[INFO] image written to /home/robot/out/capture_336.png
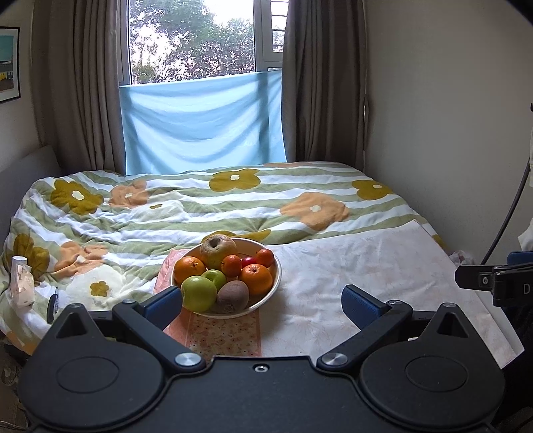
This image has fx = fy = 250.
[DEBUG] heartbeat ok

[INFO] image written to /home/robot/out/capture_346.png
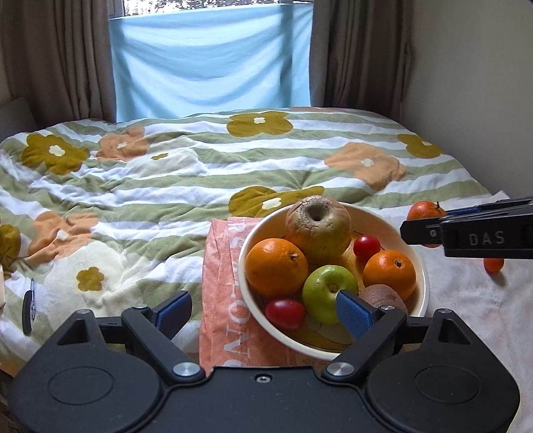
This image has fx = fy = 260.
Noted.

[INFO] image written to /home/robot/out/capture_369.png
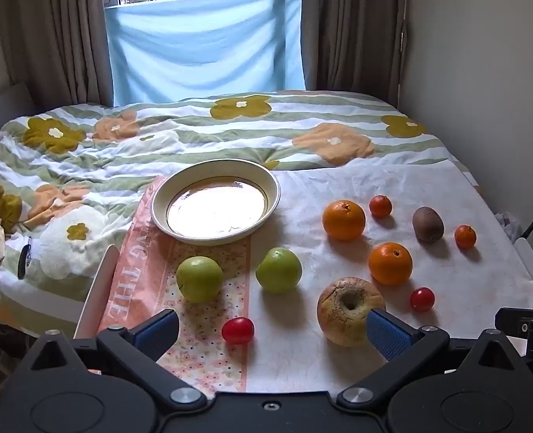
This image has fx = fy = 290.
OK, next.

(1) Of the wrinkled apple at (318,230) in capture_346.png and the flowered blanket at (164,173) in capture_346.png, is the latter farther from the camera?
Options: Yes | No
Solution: Yes
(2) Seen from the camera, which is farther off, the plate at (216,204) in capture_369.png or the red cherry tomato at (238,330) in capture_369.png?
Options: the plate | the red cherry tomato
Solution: the plate
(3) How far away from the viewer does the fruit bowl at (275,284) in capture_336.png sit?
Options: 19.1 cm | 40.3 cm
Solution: 40.3 cm
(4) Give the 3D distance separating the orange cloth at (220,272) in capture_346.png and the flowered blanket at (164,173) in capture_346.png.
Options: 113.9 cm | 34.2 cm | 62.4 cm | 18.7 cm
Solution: 62.4 cm
